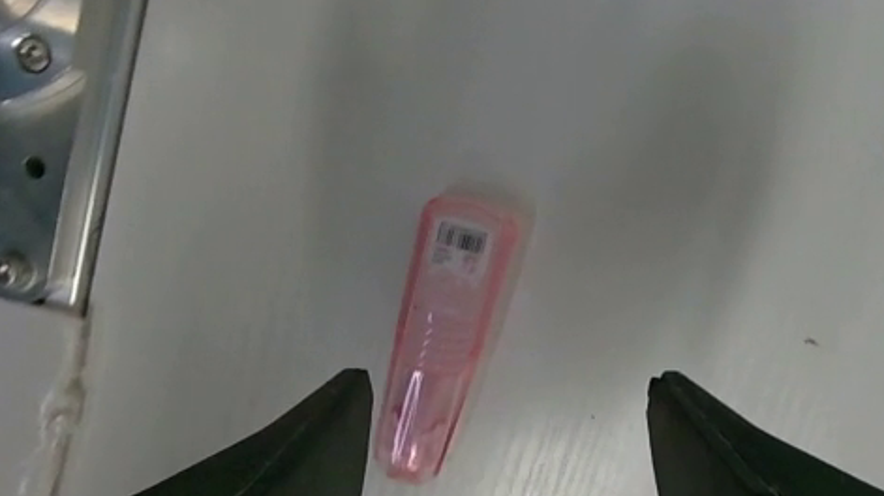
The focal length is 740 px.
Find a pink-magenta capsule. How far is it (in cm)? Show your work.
Location: (472, 237)
Edges: (410, 479), (480, 198)
Span in the image = √((480 - 410)² + (479 - 198)²) = 290 px
Real span ≈ 8.5 cm
Depth = focal length × real span / span in the image = 740 × 8.5 / 290 = 21.7 cm
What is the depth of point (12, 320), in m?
0.22
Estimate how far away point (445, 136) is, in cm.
20.7
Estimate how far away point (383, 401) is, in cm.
21.4
